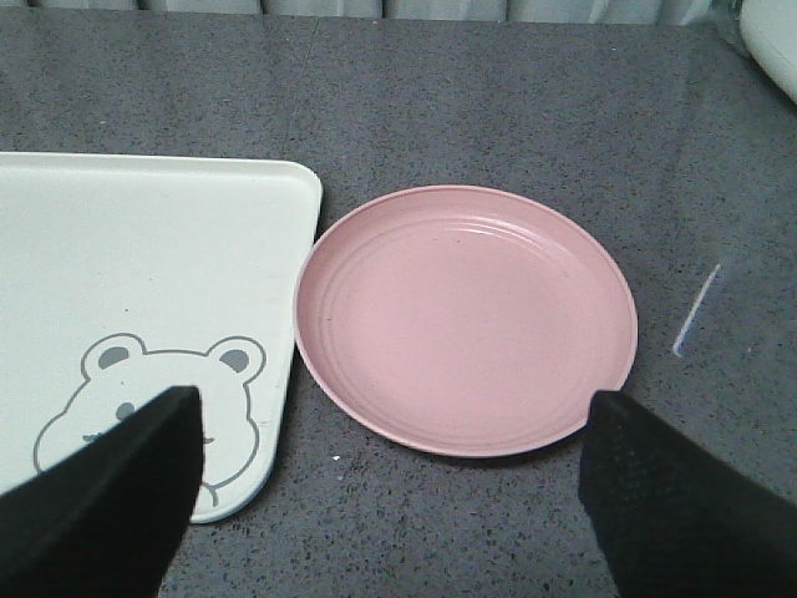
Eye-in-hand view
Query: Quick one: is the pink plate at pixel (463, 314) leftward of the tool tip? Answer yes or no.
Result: no
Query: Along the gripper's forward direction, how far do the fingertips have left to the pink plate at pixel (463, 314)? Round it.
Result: About 25 cm, forward only.
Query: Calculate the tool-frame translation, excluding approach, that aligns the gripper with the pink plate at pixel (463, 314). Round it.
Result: You'd move 4 cm right and 9 cm down.
